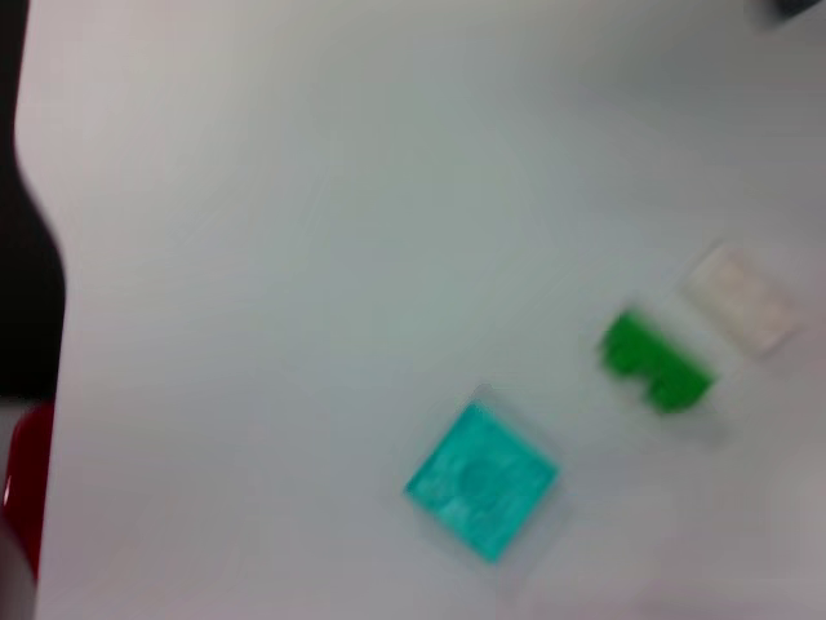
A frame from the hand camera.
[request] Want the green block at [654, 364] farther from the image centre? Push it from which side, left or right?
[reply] left
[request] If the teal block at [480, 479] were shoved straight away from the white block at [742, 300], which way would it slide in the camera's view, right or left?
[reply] left
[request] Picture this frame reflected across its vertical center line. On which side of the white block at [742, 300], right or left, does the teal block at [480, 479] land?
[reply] right
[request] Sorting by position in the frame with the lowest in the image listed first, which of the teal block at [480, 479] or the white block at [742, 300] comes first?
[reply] the teal block
